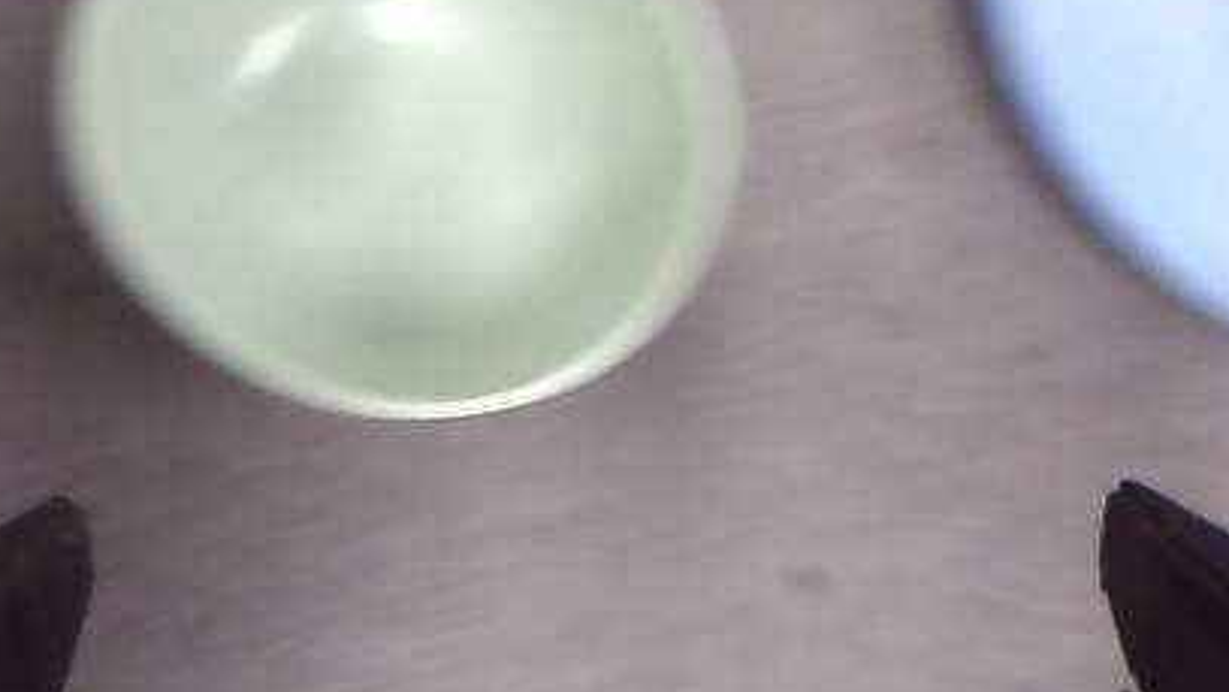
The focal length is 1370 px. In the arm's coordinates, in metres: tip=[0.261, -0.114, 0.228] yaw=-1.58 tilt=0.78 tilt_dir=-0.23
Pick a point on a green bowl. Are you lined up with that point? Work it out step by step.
Green bowl: pixel (403, 110)
Spot straight below the gripper: (416, 682)
Offset right in the picture ≈ -0.010 m
Offset up in the picture ≈ 0.138 m
Picture right, in the arm's axes = (cos(yaw), sin(yaw)) = (cos(-1.58), sin(-1.58)) = (-0.009, -1.000)
Picture up, in the arm's axes = (-sin(yaw), cos(yaw)) = (1.000, -0.009)
Move = offset right × picture right + offset up × picture up = -0.010 × (-0.009, -1.000) + 0.138 × (1.000, -0.009) = (0.138, 0.009) m
Target = tip + move = (0.261, -0.114) + (0.138, 0.009) = (0.399, -0.105) m
Length of the move = √(0.138² + 0.009²) = 0.138 m
Lined up (within 0.02 m)? 0.138 ≥ 0.02, so no
